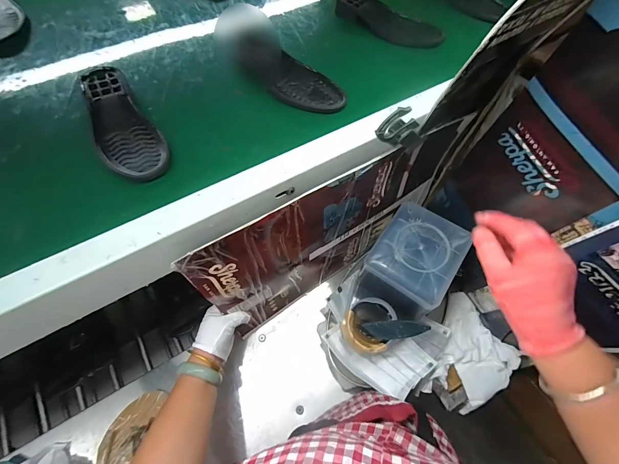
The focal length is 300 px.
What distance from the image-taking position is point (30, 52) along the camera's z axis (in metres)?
0.51

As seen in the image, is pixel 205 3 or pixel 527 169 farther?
pixel 205 3

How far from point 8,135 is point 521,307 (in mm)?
648

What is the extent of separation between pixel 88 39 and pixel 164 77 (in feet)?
0.62

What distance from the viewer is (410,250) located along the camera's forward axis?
48.7cm

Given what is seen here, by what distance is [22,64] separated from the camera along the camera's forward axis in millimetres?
497

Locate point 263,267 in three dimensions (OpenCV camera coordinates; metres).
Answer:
(-0.067, 0.052, 0.441)

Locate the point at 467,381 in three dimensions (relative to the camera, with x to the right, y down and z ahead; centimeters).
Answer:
(29.4, 27.9, 55.9)

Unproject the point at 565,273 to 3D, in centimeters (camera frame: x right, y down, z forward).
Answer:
(23.3, 3.7, 27.3)

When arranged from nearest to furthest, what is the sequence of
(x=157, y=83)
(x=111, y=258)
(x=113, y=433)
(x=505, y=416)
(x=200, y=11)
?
(x=111, y=258), (x=157, y=83), (x=113, y=433), (x=200, y=11), (x=505, y=416)

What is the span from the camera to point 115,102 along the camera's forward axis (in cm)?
42.3

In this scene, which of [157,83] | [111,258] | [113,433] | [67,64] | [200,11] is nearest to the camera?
[111,258]

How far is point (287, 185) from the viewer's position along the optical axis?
391mm

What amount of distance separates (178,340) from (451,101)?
0.64 metres

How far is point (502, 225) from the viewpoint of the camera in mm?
305

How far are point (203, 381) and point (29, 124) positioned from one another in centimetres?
44.3

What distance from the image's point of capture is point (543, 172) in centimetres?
36.8

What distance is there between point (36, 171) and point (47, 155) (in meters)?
0.03

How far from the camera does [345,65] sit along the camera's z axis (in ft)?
1.73

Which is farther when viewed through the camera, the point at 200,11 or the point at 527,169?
the point at 200,11

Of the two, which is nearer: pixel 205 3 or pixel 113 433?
pixel 113 433

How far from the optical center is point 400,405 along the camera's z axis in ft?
1.51

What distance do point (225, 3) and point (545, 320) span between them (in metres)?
0.73
